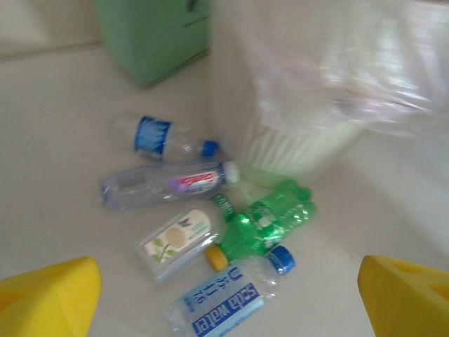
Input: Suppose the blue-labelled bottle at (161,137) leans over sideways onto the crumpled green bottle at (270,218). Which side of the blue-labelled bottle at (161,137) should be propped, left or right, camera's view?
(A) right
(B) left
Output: A
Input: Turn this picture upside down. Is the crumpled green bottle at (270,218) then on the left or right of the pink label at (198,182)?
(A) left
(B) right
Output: A
